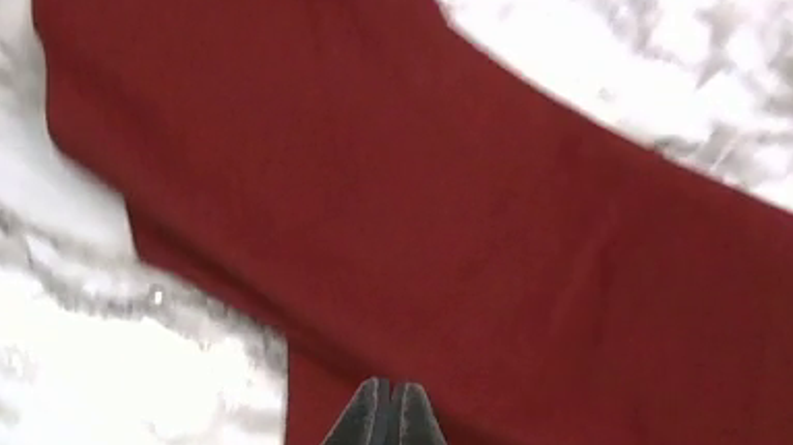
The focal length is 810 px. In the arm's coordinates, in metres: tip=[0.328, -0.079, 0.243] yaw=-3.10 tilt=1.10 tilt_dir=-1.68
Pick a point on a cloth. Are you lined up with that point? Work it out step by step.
Cloth: at (655, 354)
Going straight down, the gripper lands at: (268, 439)
Offset right in the picture ~ 0.187 m
Offset up in the picture ~ 0.043 m
Picture right, in the arm's axes = (cos(yaw), sin(yaw)) = (cos(-3.10), sin(-3.10)) = (-0.999, -0.042)
Picture up, in the arm's axes = (-sin(yaw), cos(yaw)) = (0.042, -0.999)
Move = offset right * picture right + offset up * picture up = 0.187 * (-0.999, -0.042) + 0.043 * (0.042, -0.999) = (-0.185, -0.051) m
Goal = tip + move = (0.328, -0.079) + (-0.185, -0.051) = (0.143, -0.130) m
Distance to move = sqrt((-0.185)**2 + (-0.051)**2) = 0.192 m
Lined up (within 0.02 m)? 0.192 >= 0.02, so no
